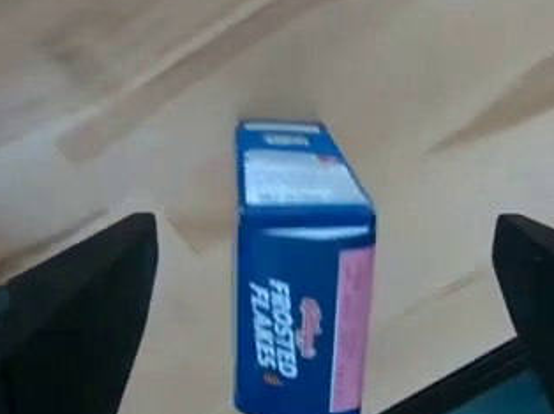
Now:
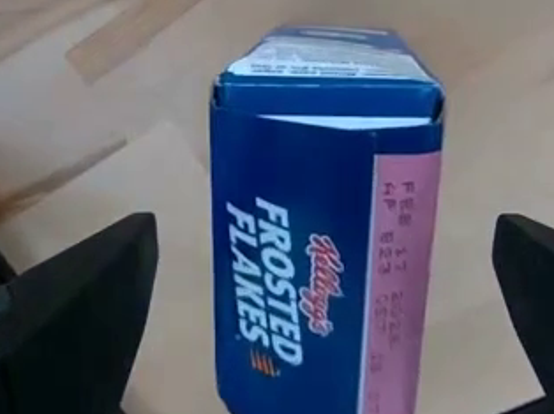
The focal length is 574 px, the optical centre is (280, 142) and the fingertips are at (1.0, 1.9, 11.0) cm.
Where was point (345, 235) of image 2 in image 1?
[323, 298]
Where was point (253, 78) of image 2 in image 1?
[263, 207]
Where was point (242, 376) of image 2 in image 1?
[256, 388]
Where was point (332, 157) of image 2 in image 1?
[314, 254]
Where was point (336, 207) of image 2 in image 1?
[317, 281]
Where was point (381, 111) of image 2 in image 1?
[340, 223]
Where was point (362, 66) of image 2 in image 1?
[324, 190]
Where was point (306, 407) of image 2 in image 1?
[297, 403]
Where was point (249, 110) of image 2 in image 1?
[261, 227]
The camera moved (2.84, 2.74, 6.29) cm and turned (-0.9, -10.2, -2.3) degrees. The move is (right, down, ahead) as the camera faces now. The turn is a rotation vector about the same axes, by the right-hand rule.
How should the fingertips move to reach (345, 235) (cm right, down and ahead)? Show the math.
In image 1: (323, 298)
Lens distortion: small
Corrected for the turn = (323, 298) rotated by (0.9, 10.2, 2.3) degrees = (421, 296)
Parallax in x = 421 - 345 = 76 px
Pixels from centre = 421 - 280 = 141 px
Depth = (focal length * move right - pixels from centre * move ahead) / parallax = (574 * 2.84 - 141 * 6.29) / 76 = (1630.16 - 886.89) / 76 = 743.27 / 76 = 9.8 cm
Right of the camera = (x - centre x) * depth / focal length = (345 - 280) * 9.8 / 574 = 1.1 cm
Down from the camera = (y - centre y) * depth / focal length = (235 - 142) * 9.8 / 574 = 1.6 cm
Offset = (right, down, depth) - fingertips = (1.1, 1.6, 9.8) - (1.0, 1.9, 11.0) = (0.1, -0.3, -1.2) cm
Between the fingers? yes
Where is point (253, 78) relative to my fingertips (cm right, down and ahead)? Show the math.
In image 1: (263, 207)
Lens distortion: small
Corrected for the turn = (263, 207) rotated by (0.9, 10.2, 2.3) degrees = (363, 200)
Parallax in y = 200 - 78 = 122 px
Pixels from centre = 200 - 142 = 58 px
Depth = (focal length * move down - pixels from centre * move ahead) / parallax = (574 * 2.74 - 58 * 6.29) / 122 = (1572.76 - 364.82) / 122 = 1207.94 / 122 = 9.9 cm
Right of the camera = (x - centre x) * depth / focal length = (253 - 280) * 9.9 / 574 = -0.5 cm
Down from the camera = (y - centre y) * depth / focal length = (78 - 142) * 9.9 / 574 = -1.1 cm
Offset = (right, down, depth) - fingertips = (-0.5, -1.1, 9.9) - (1.0, 1.9, 11.0) = (-1.5, -3.0, -1.1) cm
Between the fingers? no
